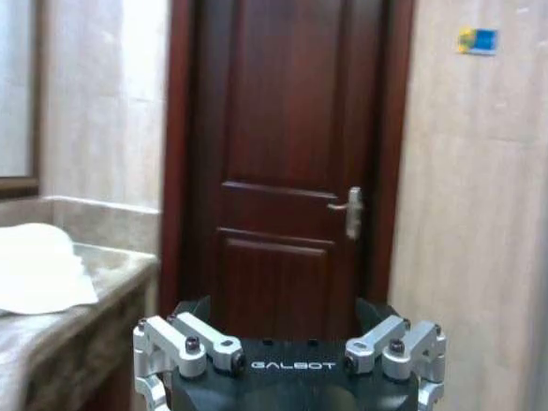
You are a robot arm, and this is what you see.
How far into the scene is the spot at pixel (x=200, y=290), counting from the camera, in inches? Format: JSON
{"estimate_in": 45.1}
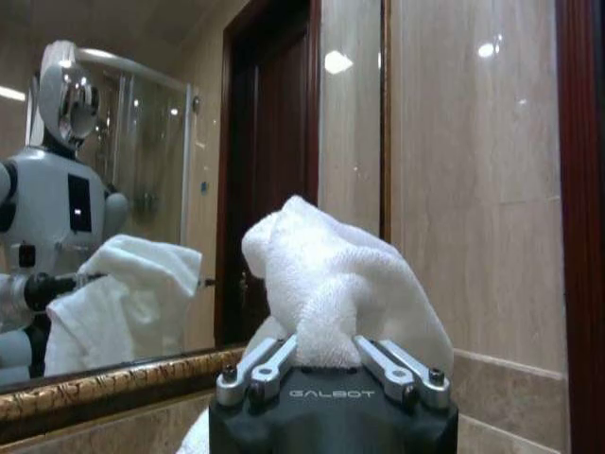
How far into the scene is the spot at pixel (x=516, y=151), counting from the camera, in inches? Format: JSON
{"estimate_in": 28.2}
